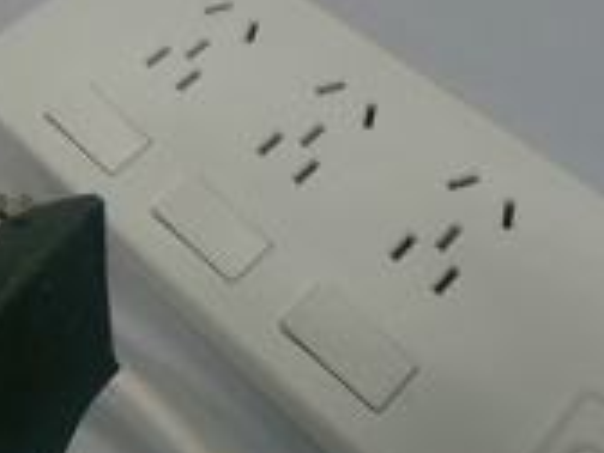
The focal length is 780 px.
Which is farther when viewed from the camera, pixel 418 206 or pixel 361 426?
pixel 418 206

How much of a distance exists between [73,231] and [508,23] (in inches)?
7.55

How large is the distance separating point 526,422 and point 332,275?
5.3cm

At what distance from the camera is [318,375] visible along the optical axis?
0.170m

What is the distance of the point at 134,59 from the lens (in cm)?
21.6

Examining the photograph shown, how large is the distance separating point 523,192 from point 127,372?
10.6cm

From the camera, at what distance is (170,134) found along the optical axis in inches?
7.97

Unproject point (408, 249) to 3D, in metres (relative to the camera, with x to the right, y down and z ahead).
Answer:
(0.025, 0.005, 0.182)

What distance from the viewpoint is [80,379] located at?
0.091 m

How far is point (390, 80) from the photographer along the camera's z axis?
0.206 metres

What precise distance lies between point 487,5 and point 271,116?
93 millimetres

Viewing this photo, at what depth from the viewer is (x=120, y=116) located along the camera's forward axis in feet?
0.676

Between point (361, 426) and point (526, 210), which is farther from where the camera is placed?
point (526, 210)

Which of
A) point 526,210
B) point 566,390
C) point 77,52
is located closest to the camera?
point 566,390

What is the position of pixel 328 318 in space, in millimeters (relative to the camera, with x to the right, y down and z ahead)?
(6, 20, 175)

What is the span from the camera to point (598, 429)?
159 mm

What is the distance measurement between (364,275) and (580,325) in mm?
49

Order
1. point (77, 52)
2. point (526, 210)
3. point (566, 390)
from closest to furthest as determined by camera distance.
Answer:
point (566, 390) < point (526, 210) < point (77, 52)

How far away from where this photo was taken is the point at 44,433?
8.3 cm

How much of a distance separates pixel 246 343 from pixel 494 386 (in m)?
0.054

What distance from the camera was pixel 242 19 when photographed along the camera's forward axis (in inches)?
8.66

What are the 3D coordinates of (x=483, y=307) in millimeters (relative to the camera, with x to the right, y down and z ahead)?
(41, 18, 174)
